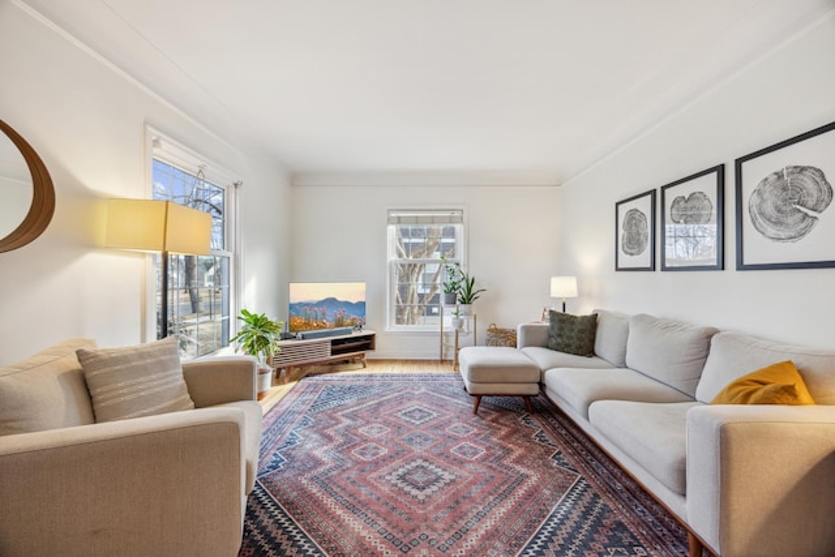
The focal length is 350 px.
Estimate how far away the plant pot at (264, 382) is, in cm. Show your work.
Opposite edges: (264, 364), (263, 398)
Physical size ~ 31.3 cm
Size in pixels = sqrt((264 - 263)**2 + (398 - 364)**2) = 34 px
Depth = focal length * physical size / size in pixels = 350 * 31.3 / 34 = 322.2 cm
